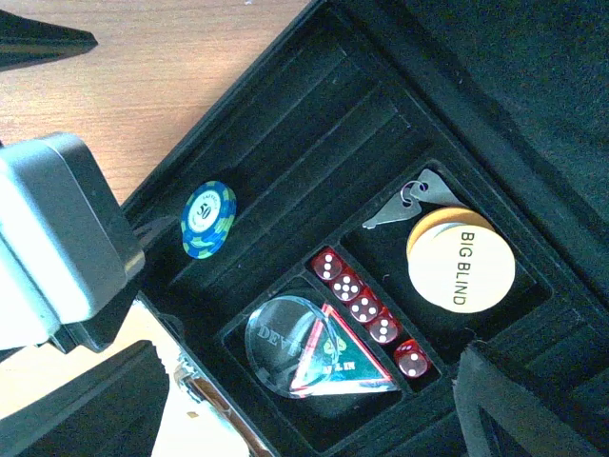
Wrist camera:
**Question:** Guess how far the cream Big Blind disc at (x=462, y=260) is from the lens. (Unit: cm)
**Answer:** 19.5 centimeters

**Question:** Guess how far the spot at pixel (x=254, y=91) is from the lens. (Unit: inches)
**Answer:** 8.3 inches

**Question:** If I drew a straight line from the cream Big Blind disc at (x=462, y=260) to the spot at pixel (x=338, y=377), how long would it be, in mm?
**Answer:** 104 millimeters

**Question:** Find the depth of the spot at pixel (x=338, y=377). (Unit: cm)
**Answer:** 23.0 centimeters

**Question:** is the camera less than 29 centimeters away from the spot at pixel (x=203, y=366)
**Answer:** yep

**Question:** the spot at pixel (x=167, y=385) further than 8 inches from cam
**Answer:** nope

